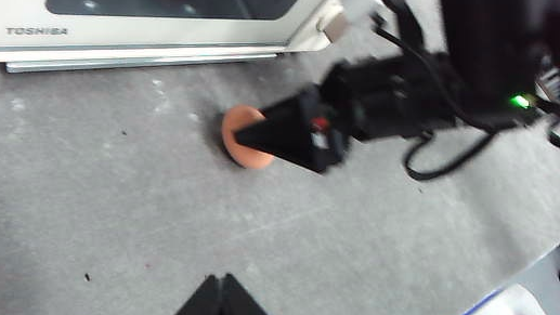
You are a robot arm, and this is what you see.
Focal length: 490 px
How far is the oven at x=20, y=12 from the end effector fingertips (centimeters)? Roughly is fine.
I estimate 25 cm.
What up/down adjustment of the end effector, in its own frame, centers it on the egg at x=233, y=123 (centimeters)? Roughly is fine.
The gripper should go 4 cm down.
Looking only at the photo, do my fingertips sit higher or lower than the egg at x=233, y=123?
In the photo, the fingertips appear lower than the egg at x=233, y=123.
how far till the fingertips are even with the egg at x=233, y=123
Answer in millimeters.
Roughly 306 mm.
